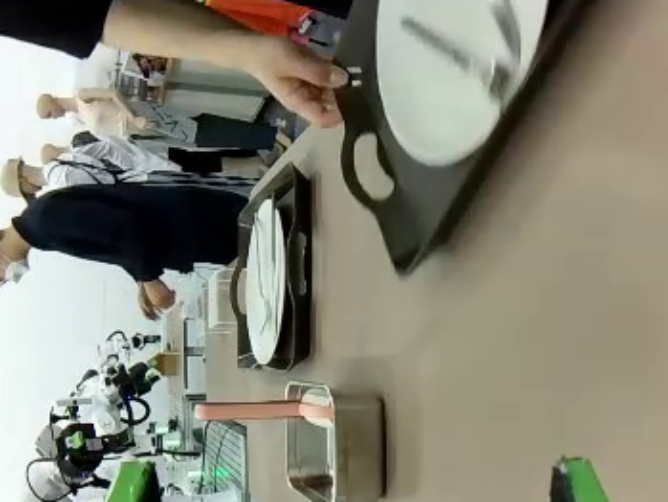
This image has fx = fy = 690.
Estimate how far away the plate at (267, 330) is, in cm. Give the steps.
Actual size ≈ 25.6 cm
Edges: (265, 200), (265, 363)
Size in the image = 363 - 200 = 163 px
Distance from the camera = focal length × actual size / size in the image = 690 × 25.6 / 163 = 108.4 cm
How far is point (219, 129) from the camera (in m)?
4.607
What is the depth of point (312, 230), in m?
0.921
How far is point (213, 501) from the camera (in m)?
2.201
